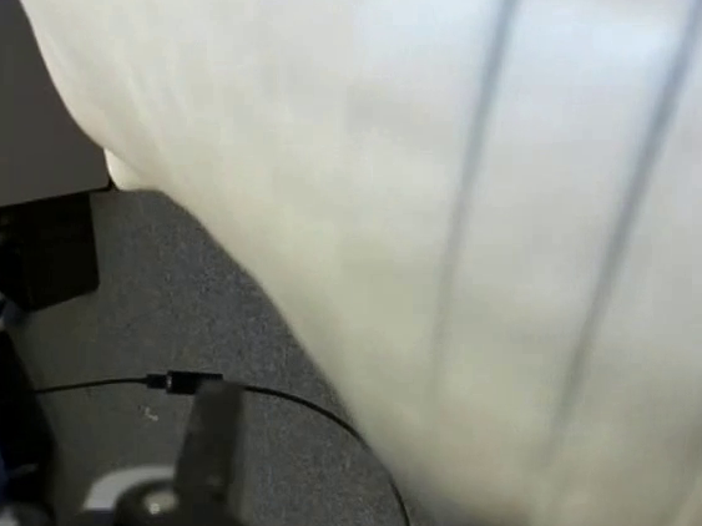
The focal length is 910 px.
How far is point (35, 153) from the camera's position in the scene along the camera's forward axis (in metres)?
1.442

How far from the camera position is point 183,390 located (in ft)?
5.646

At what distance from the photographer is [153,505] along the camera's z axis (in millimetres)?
112

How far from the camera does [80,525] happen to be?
0.117 meters

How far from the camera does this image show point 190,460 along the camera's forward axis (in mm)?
127

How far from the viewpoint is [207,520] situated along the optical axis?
111 millimetres
